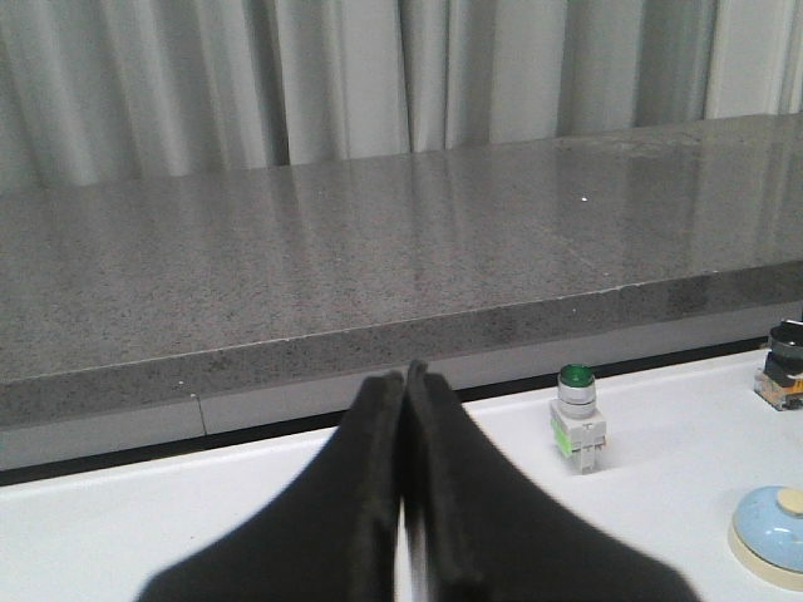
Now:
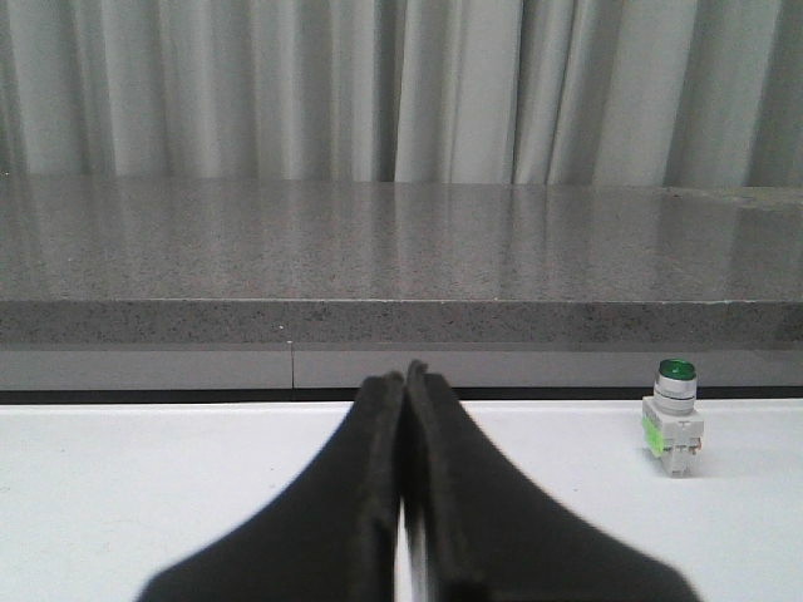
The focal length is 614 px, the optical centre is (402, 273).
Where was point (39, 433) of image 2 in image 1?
out of view
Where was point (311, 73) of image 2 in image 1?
[182, 59]
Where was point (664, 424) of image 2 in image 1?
[570, 429]
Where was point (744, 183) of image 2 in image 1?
[632, 123]
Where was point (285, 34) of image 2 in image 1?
[144, 20]
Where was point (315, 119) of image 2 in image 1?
[194, 108]
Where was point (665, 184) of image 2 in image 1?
[558, 135]
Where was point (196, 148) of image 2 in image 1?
[66, 155]
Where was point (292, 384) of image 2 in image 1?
[204, 431]
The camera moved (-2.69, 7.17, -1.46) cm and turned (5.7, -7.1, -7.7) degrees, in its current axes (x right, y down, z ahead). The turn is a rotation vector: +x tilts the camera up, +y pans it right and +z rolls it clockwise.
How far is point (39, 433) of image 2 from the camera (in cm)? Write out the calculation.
Match in image 1: out of view, so can't triangulate
Depth by eye: about 48.6 cm
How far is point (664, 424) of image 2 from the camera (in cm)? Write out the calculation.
Match in image 1: (570, 429)
Lens distortion: small
Without the rotation = (570, 429) rotated by (-5.7, 7.1, 7.7) degrees = (633, 532)
Shift in y = 532 - 424 = 108 px
Pixels from centre = 532 - 273 = 259 px
Depth = (focal length * move down - pixels from centre * move ahead) / shift = (614 * 7.17 - 259 * (-1.46)) / 108 = (4402.38 - (-378.14)) / 108 = 4780.52 / 108 = 44.3 cm
